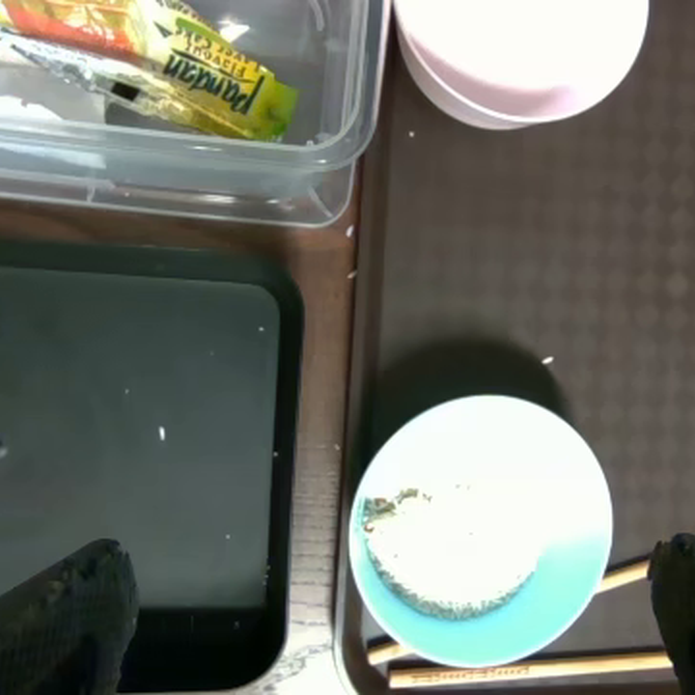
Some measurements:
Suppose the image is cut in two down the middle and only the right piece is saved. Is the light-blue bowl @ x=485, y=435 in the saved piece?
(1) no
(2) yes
2
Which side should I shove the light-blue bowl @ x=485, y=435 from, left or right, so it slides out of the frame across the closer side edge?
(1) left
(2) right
1
